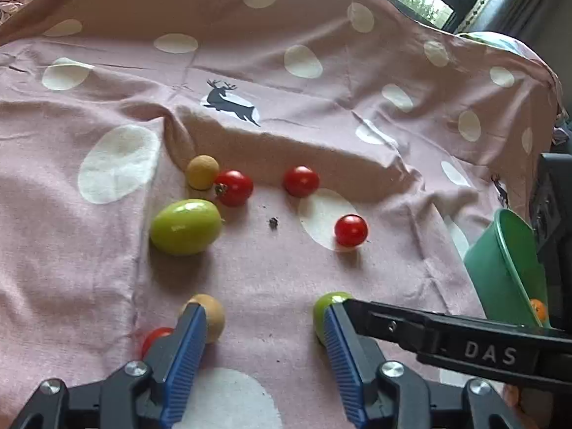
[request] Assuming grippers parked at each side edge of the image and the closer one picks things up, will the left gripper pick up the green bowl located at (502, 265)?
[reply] No
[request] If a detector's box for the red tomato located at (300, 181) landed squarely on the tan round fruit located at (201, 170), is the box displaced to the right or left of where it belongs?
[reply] Left
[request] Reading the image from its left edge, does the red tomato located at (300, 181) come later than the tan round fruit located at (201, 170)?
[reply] Yes
